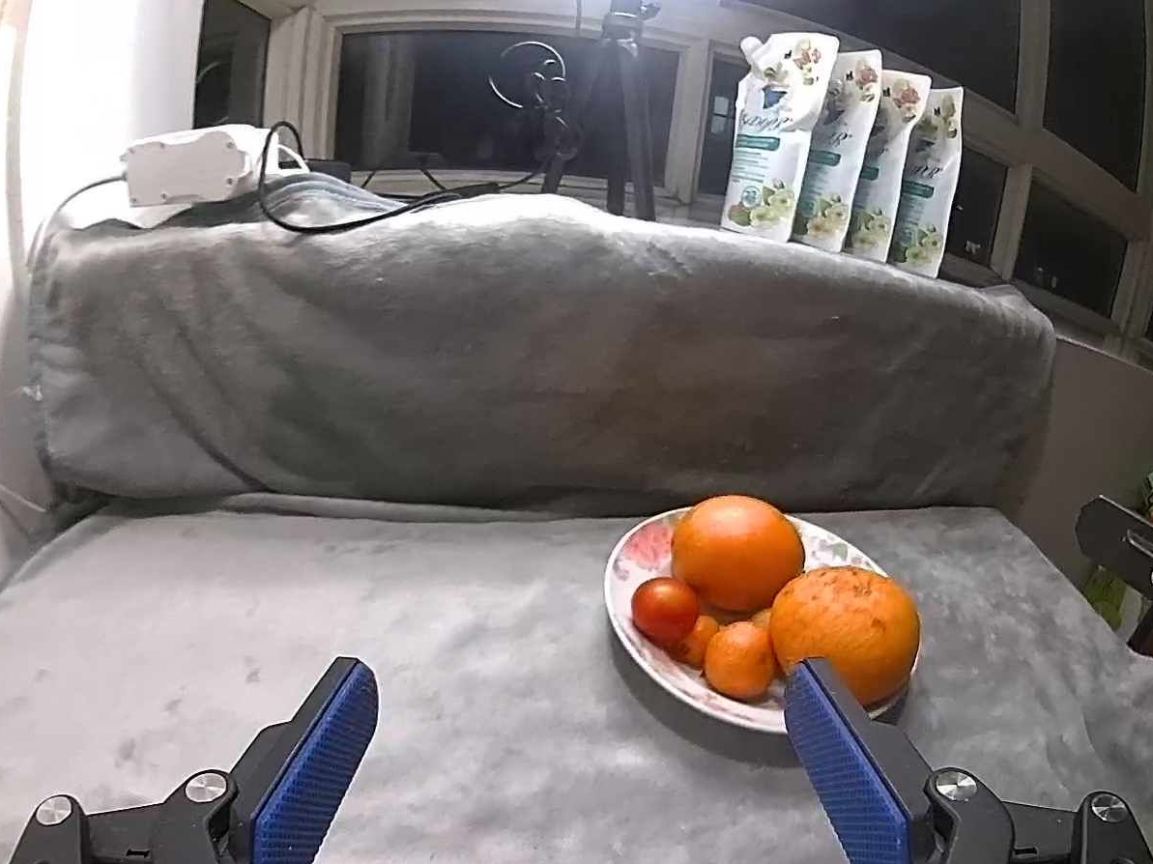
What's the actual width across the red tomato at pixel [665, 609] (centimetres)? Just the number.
3.3
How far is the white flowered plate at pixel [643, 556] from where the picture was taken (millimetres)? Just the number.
342
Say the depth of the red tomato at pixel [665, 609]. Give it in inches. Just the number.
11.1
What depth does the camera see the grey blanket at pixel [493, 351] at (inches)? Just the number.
13.5
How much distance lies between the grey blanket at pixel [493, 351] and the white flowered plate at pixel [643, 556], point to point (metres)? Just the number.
0.149
